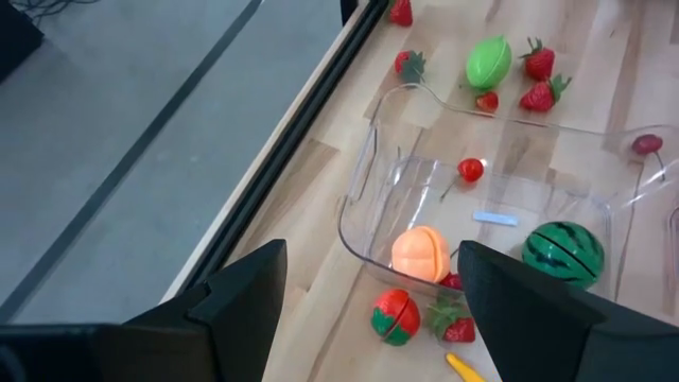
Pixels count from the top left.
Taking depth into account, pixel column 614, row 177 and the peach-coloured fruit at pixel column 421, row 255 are 0.236 metres apart.
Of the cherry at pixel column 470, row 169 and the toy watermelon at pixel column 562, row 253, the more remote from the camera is the cherry.
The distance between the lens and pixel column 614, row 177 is 0.360 metres.
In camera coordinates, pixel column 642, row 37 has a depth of 0.432 metres.
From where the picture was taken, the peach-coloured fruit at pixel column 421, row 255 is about 0.304 metres away.
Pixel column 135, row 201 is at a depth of 1.449 metres.
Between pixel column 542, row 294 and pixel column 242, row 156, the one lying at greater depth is pixel column 242, row 156.
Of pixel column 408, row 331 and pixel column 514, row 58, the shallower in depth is pixel column 408, row 331.
